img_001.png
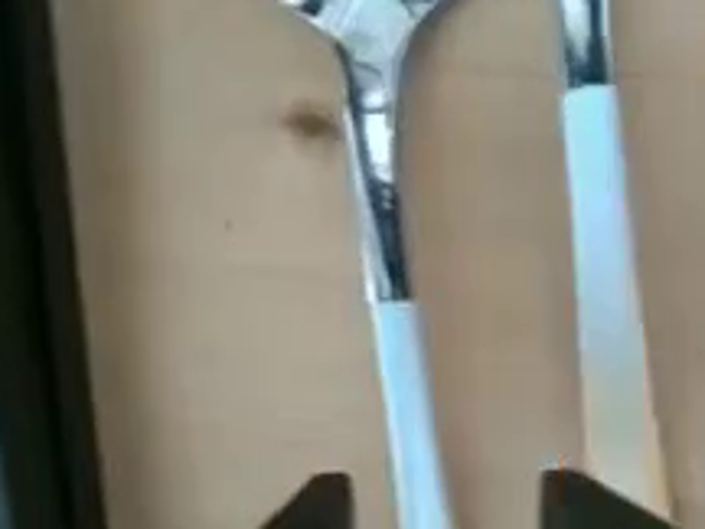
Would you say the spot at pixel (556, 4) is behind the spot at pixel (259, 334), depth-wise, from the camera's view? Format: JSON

{"estimate": false}

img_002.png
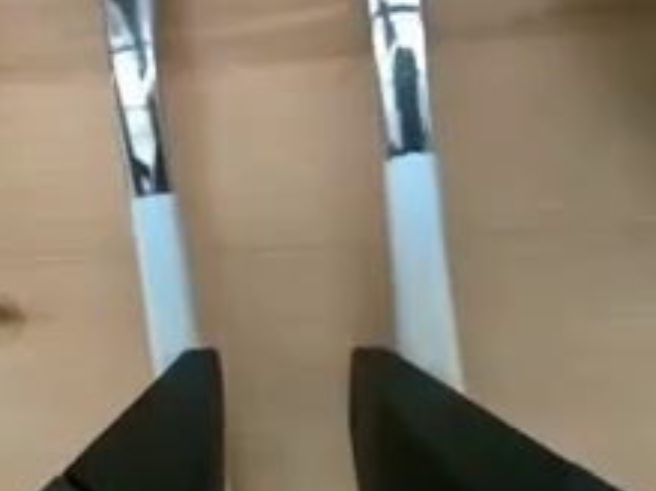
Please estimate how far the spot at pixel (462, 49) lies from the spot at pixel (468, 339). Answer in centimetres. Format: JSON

{"estimate_cm": 3.3}

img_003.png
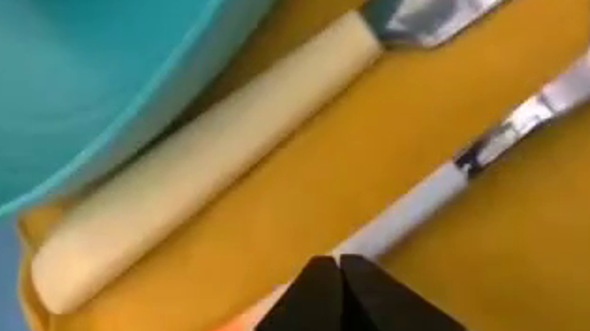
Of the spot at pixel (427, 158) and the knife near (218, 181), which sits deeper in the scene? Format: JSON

{"estimate": "knife near (218, 181)"}

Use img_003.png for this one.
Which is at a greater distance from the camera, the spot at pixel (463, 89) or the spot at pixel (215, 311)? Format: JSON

{"estimate": "spot at pixel (215, 311)"}

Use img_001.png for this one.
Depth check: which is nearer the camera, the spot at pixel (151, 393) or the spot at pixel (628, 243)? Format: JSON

{"estimate": "spot at pixel (628, 243)"}

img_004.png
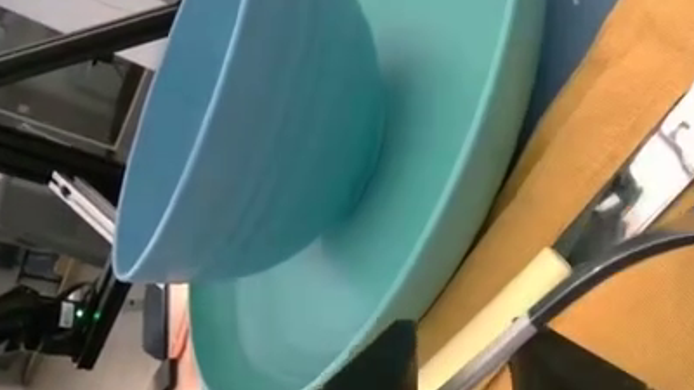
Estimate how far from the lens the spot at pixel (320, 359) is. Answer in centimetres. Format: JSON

{"estimate_cm": 20.2}

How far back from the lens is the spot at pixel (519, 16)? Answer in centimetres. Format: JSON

{"estimate_cm": 13.6}

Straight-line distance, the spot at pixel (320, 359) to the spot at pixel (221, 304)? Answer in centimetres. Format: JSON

{"estimate_cm": 8.6}

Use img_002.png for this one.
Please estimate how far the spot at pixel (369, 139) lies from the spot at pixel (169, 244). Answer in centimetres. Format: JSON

{"estimate_cm": 2.7}

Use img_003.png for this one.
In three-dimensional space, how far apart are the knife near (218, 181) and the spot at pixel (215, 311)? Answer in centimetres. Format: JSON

{"estimate_cm": 3.0}

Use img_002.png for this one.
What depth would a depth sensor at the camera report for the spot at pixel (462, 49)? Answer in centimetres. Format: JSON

{"estimate_cm": 11.3}

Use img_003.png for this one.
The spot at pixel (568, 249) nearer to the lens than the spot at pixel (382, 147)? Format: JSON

{"estimate": true}

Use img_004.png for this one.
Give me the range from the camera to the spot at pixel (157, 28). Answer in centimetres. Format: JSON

{"estimate_cm": 54.4}

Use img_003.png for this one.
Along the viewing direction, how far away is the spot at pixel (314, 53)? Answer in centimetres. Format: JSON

{"estimate_cm": 12.7}

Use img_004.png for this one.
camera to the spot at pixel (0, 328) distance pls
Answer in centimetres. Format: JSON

{"estimate_cm": 66.6}

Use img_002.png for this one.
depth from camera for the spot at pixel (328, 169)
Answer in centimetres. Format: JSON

{"estimate_cm": 11.6}

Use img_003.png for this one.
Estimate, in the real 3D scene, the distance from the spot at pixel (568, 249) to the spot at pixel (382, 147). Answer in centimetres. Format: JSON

{"estimate_cm": 3.9}

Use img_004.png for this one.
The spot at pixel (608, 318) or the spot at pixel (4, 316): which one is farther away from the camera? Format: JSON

{"estimate": "spot at pixel (4, 316)"}

